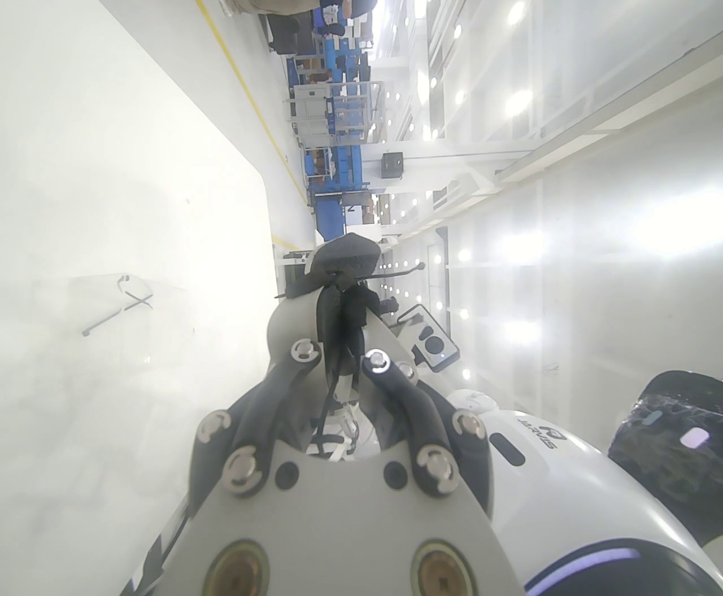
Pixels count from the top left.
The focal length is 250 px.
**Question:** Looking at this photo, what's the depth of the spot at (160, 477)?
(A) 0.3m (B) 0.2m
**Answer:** (A)

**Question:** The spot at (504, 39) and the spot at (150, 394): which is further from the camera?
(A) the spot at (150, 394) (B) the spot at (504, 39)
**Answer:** (B)

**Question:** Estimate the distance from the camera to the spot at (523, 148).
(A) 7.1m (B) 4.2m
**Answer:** (B)

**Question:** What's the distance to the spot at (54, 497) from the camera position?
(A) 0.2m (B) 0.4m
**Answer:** (A)

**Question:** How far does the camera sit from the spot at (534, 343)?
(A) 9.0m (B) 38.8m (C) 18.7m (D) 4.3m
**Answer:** (D)

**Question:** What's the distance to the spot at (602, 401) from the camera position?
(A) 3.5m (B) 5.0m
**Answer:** (A)

